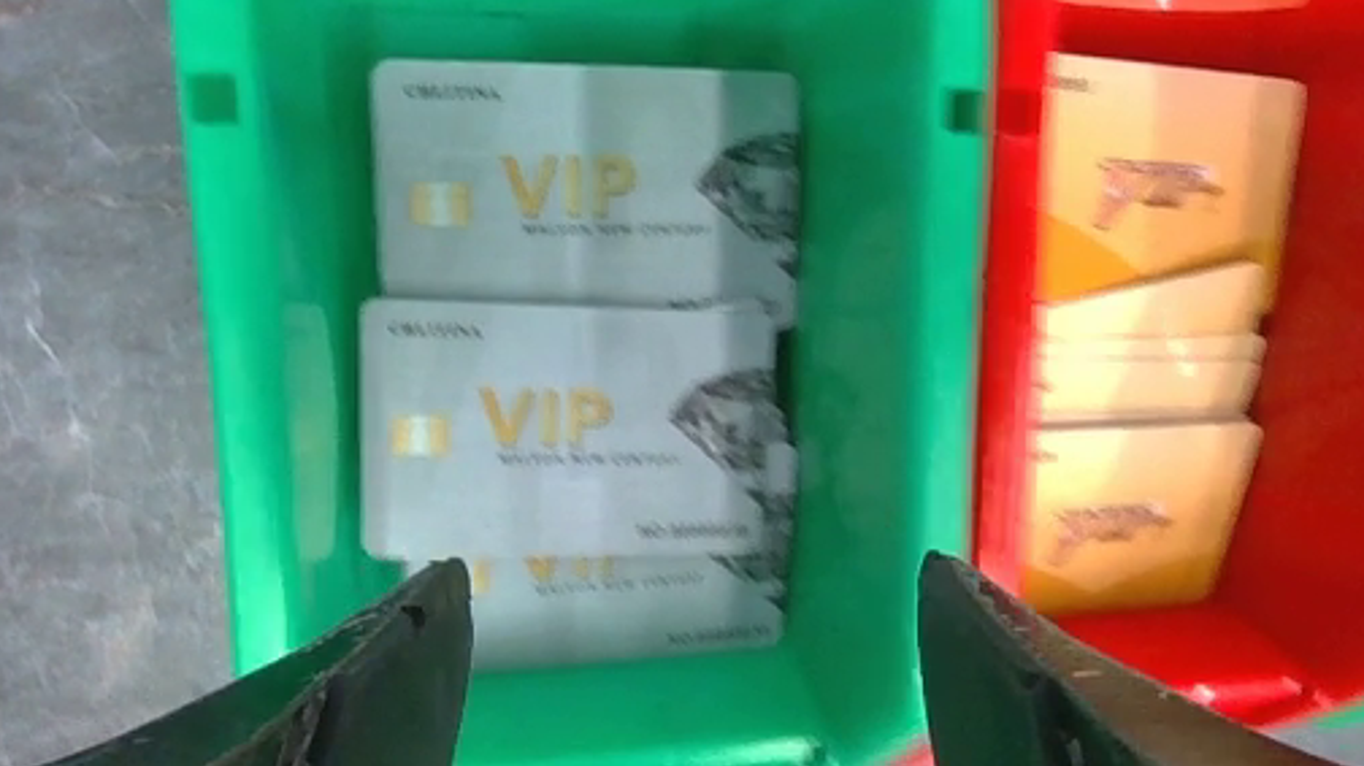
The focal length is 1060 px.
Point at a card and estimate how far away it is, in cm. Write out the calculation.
Location: (610, 185)
Opposite edges: (377, 179), (796, 201)
Span in the image = √((796 − 377)² + (201 − 179)²) = 420 px
Physical span ≈ 8.6 cm
Distance = focal length × physical span / span in the image = 1060 × 8.6 / 420 = 21.7 cm
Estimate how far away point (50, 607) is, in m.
0.23
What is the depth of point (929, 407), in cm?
17.7
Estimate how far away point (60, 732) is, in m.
0.23
